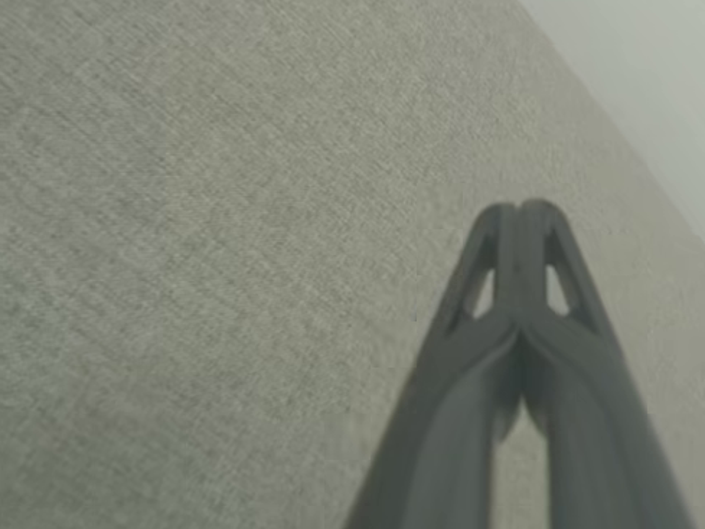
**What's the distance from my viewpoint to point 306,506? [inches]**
8.0in

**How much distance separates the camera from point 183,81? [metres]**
0.216m

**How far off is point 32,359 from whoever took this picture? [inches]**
6.9in

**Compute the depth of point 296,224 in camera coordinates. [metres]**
0.226m

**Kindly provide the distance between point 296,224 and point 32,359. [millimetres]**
78mm

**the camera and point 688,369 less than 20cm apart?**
Nope

